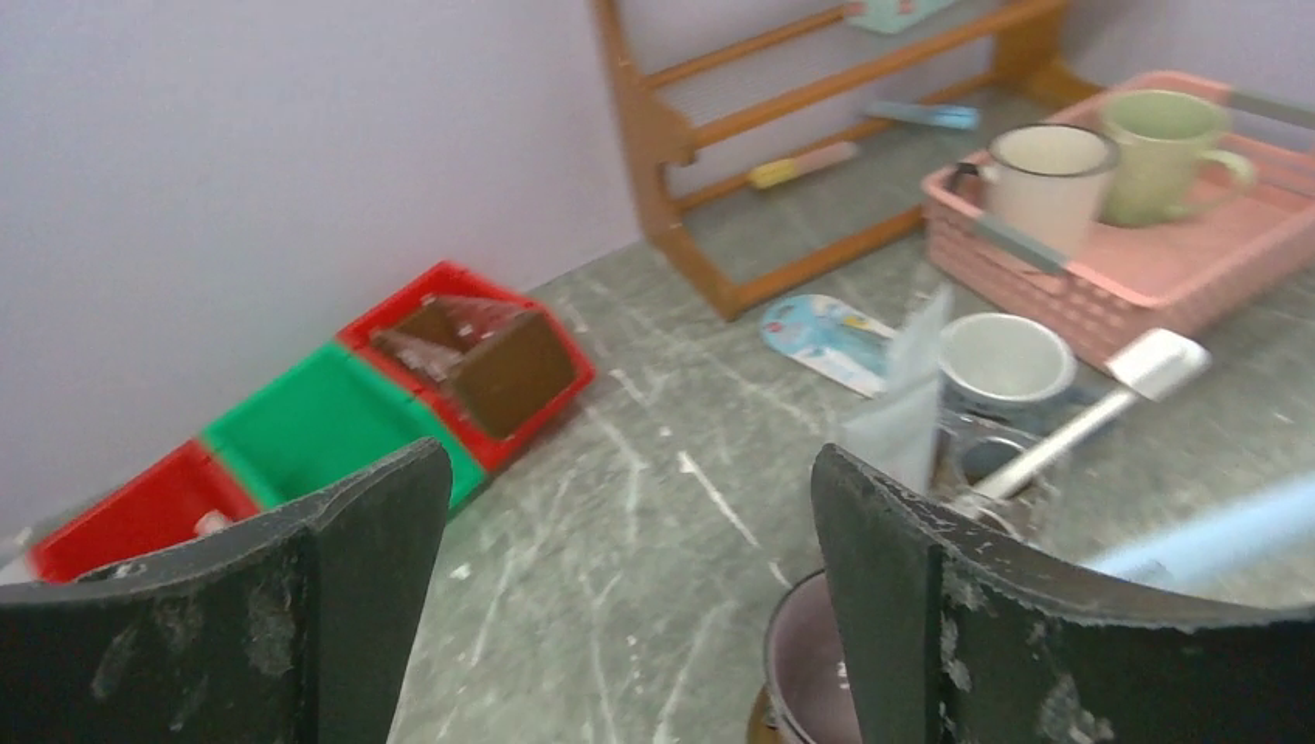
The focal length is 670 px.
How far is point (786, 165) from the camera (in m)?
0.700
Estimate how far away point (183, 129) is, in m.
0.478
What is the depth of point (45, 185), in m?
0.461
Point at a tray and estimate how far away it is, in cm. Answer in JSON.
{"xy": [1107, 290], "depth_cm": 43.5}
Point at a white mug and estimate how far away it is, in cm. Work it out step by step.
Pixel: (1047, 177)
Edge pixels: (991, 144), (1101, 204)
Apparent size = sqrt((1101 - 991)**2 + (204 - 144)**2) = 125 px
Physical size ~ 9.7 cm
Depth = focal length * physical size / apparent size = 670 * 9.7 / 125 = 52.0 cm
